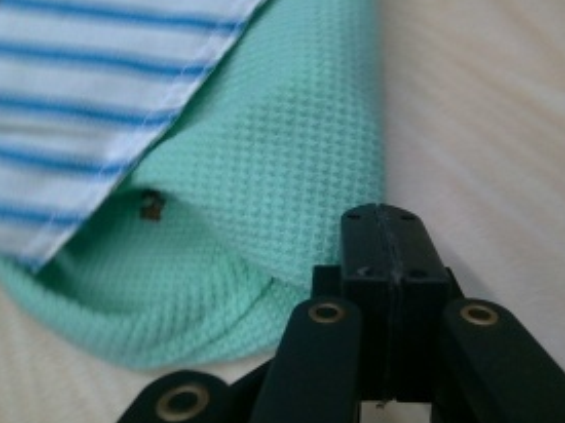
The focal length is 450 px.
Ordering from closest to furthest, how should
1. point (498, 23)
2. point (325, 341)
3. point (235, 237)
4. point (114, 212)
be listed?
point (325, 341)
point (235, 237)
point (114, 212)
point (498, 23)

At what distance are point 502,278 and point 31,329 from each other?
0.424 ft

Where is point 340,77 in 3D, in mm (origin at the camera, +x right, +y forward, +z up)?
(15, 114, 35)

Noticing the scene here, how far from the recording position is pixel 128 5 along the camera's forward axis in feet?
0.564

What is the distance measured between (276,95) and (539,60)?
0.295 ft

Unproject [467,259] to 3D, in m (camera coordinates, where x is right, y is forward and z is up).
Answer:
(0.049, 0.113, -0.013)

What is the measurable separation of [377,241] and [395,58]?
8.9cm

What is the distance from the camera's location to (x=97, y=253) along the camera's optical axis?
0.372ft

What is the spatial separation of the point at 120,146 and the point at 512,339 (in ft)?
0.387

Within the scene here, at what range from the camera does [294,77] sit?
11.2 cm

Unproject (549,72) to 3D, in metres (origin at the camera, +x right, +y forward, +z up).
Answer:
(0.084, 0.132, 0.044)

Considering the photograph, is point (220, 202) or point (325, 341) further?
point (220, 202)

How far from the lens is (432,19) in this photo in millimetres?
151

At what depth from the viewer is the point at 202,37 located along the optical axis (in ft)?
0.530

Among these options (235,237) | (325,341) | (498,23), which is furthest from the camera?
(498,23)

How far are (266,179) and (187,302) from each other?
3.1cm

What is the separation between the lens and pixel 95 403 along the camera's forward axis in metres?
0.120

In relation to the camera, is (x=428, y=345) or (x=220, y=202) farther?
(x=220, y=202)

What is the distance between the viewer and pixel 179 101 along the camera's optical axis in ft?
0.458

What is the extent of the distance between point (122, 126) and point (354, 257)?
96mm

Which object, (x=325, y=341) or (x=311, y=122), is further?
(x=311, y=122)

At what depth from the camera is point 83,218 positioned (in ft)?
0.371

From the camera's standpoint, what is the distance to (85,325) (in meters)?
0.121
